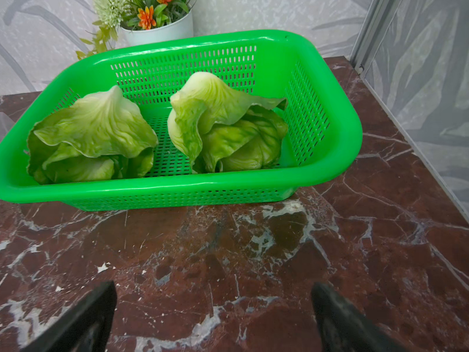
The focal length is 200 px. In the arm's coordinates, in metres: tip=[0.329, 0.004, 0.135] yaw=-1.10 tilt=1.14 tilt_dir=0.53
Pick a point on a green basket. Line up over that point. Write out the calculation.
Green basket: at (269, 64)
Spot straight below the gripper: (228, 318)
Offset right in the picture ≈ 0.083 m
Offset up in the picture ≈ 0.310 m
Picture right, in the arm's axes = (cos(yaw), sin(yaw)) = (cos(-1.10), sin(-1.10)) = (0.454, -0.891)
Picture up, in the arm's axes = (-sin(yaw), cos(yaw)) = (0.891, 0.454)
Move = offset right · picture right + offset up · picture up = 0.083 · (0.454, -0.891) + 0.310 · (0.891, 0.454) = (0.314, 0.067) m
Target = tip + move = (0.329, 0.004) + (0.314, 0.067) = (0.643, 0.071) m
Distance to move = √(0.314² + 0.067²) = 0.321 m
Already lined up (within 0.02 m)? 0.321 ≥ 0.02, so no
